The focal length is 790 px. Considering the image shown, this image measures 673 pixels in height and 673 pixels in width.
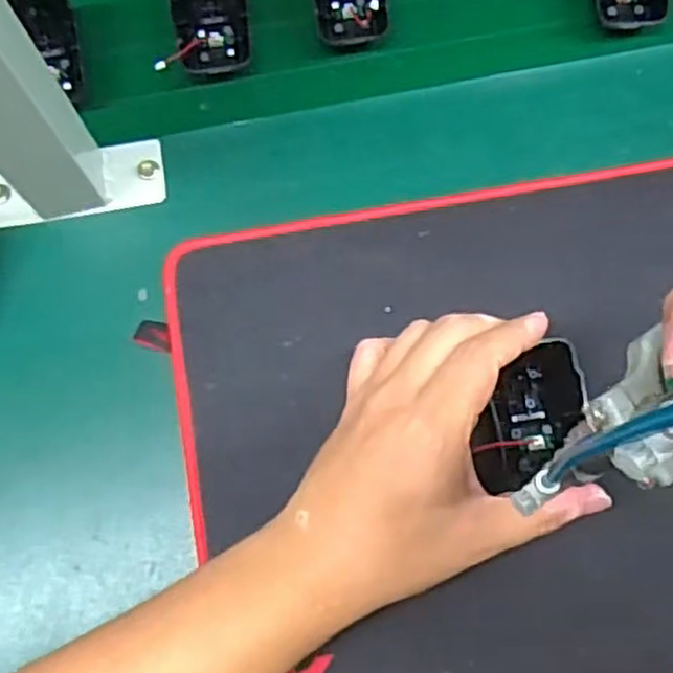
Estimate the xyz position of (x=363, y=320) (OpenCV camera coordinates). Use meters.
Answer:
(0.015, -0.009, 0.421)

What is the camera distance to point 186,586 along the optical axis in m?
0.350

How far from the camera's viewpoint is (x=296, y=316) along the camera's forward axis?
16.64 inches

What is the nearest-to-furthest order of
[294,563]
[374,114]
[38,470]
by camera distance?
[294,563] < [38,470] < [374,114]

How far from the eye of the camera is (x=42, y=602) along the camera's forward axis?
39.1 centimetres

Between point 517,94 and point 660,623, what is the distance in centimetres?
28.7

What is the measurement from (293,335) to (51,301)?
13.1cm

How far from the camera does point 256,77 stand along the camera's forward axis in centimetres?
46.0

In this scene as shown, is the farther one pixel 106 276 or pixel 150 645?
pixel 106 276

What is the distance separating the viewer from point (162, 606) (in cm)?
34.6

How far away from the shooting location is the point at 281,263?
0.430 metres

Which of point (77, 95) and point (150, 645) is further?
point (77, 95)

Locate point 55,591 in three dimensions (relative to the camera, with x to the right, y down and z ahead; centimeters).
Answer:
(-13.6, 12.4, 39.3)

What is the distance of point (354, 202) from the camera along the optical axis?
0.441 meters

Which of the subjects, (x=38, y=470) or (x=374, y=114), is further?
(x=374, y=114)

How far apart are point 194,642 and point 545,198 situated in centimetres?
28.3

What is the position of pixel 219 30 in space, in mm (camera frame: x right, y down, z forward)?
(-69, -181, 459)

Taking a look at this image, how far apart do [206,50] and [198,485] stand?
0.249m

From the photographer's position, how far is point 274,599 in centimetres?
32.5

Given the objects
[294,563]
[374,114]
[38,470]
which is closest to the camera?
[294,563]

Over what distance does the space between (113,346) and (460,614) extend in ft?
0.722

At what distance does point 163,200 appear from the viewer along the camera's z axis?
43.9cm
